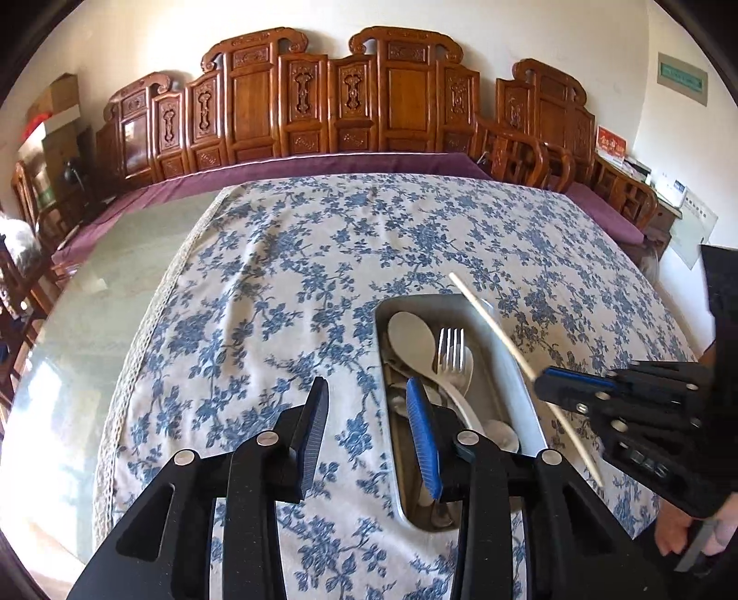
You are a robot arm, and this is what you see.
<question>Tell me the distance from the viewpoint to the blue floral tablecloth @ (322, 259). I need it in inches.</question>
<answer>15.8 in.</answer>
<question>Which sits in front relative to the camera, the grey metal tray @ (513, 369) or the point at (293, 180)?</question>
<answer>The grey metal tray @ (513, 369).</answer>
<question>Work out how far the fork @ (451, 355) is from the camera's viewpoint. I need it in inches.</question>
<answer>10.3 in.</answer>
